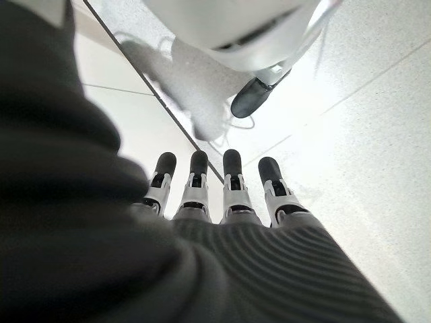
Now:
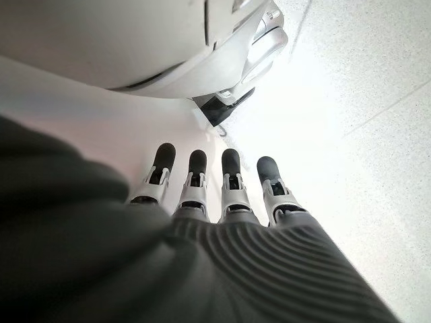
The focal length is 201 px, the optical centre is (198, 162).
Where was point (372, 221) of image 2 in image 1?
[334, 208]
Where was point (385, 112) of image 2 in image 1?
[344, 102]
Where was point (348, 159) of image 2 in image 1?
[309, 149]
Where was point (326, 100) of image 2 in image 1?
[285, 92]
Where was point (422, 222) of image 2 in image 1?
[386, 211]
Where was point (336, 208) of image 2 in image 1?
[299, 197]
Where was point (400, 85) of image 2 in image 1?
[358, 74]
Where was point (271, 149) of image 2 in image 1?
[236, 140]
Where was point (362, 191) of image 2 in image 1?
[324, 180]
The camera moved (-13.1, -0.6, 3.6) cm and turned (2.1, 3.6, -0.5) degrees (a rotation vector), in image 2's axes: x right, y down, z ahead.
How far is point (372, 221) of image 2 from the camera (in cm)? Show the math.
Match in image 1: (334, 208)
Lens distortion: small
Corrected for the turn = (334, 208) rotated by (-2.1, -3.6, 0.5) degrees = (317, 215)
Disparity in x = 317 - 372 = -55 px
Pixels from centre = 317 - 198 = 119 px
Depth = (focal length * move right - pixels from centre * move ahead) / disparity = (201 * (-13.1) - 119 * 3.6) / (-55) = (-2633.1 - 428.4) / (-55) = -3061.5 / (-55) = 55.7 cm
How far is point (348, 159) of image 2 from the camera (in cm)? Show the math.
Match in image 1: (309, 149)
Lens distortion: small
Corrected for the turn = (309, 149) rotated by (-2.1, -3.6, 0.5) degrees = (293, 158)
Disparity in x = 293 - 348 = -55 px
Pixels from centre = 293 - 198 = 95 px
Depth = (focal length * move right - pixels from centre * move ahead) / disparity = (201 * (-13.1) - 95 * 3.6) / (-55) = (-2633.1 - 342) / (-55) = -2975.1 / (-55) = 54.1 cm
